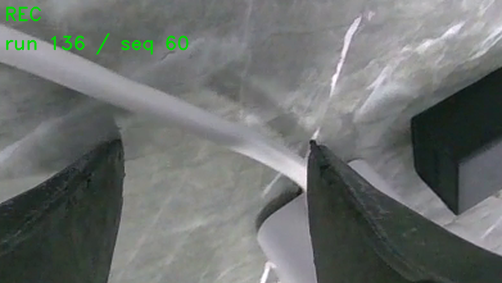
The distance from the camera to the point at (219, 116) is 159 millimeters.
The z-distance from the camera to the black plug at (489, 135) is 186 millimeters.
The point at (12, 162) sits 139 millimeters from the camera.
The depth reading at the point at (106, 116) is 142 millimeters.
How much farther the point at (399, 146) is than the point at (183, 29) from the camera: 74 millimeters.
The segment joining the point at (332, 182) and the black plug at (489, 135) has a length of 97 millimeters.
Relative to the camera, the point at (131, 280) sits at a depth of 192 millimeters.
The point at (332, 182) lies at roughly 112 millimeters from the camera.
